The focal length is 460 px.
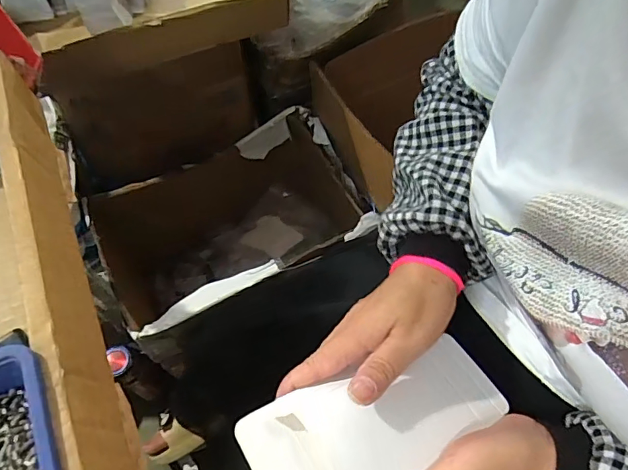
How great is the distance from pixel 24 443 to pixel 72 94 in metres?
0.597

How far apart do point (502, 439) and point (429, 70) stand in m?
0.291

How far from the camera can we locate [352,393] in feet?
0.870

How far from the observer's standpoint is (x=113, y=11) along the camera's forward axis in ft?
2.043

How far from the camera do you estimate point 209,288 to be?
2.286 ft

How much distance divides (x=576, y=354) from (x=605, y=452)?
2.35 inches

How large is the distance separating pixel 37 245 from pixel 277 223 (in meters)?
0.667

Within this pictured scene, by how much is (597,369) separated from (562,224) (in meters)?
0.080

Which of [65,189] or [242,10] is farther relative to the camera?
[242,10]

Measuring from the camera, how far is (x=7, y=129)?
28.0 centimetres

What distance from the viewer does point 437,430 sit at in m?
0.286

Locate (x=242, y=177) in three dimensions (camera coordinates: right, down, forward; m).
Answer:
(-0.137, -0.111, 0.886)

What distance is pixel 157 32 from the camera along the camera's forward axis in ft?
1.885

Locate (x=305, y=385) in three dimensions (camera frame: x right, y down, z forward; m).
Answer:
(-0.006, 0.097, 0.296)

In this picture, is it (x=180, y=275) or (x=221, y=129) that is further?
(x=180, y=275)

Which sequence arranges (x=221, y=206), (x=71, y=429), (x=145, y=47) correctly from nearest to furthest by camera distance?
(x=71, y=429)
(x=145, y=47)
(x=221, y=206)

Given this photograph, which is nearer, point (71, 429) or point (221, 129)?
point (71, 429)

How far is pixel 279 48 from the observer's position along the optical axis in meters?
0.850

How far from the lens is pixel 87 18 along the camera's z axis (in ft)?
2.059

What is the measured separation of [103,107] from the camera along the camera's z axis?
0.707 m

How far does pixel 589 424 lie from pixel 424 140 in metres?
0.222

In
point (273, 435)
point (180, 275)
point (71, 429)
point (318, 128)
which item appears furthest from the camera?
point (180, 275)

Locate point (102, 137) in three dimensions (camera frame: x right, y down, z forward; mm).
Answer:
(-347, -159, 750)
